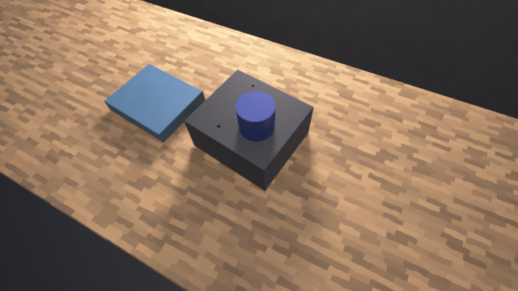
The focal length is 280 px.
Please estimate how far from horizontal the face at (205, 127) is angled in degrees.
0
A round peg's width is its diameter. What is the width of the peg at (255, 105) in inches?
2.2
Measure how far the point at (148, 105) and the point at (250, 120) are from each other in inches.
9.6
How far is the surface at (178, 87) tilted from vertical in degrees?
90
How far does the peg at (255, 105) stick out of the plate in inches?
1.9
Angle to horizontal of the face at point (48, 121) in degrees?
0
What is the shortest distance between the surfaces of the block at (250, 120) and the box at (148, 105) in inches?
2.0
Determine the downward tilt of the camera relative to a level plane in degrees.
58
